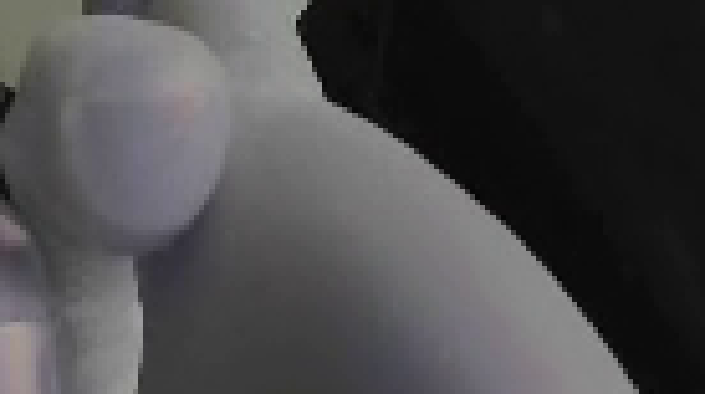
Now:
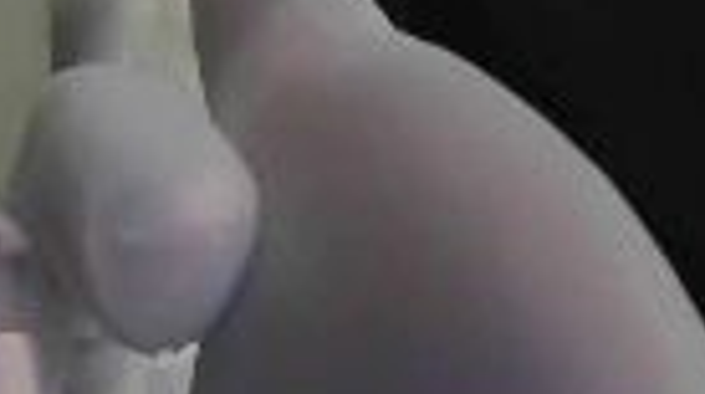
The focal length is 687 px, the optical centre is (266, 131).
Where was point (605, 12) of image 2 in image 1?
[580, 48]
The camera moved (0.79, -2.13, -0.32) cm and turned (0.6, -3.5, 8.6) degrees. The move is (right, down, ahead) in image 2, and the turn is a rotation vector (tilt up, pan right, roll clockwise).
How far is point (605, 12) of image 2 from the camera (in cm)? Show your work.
Match in image 1: (580, 48)
Lens distortion: too large to triangulate
Estimated depth ~ 88.6 cm
